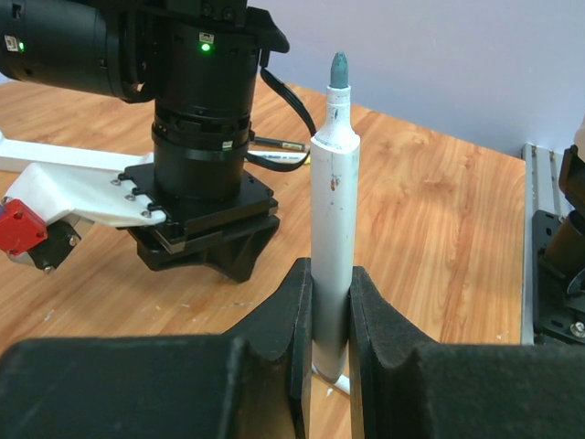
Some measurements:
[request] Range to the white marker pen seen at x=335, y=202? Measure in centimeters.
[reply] About 9.9 centimeters.
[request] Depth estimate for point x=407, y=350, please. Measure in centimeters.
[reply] About 6.8 centimeters.
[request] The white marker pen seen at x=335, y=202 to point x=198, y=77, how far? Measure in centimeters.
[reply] About 14.9 centimeters.
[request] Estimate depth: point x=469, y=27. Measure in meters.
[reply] About 0.580 meters.
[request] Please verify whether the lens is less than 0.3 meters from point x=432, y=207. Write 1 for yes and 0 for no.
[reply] 0
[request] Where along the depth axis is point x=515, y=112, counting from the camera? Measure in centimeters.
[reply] About 61.4 centimeters.
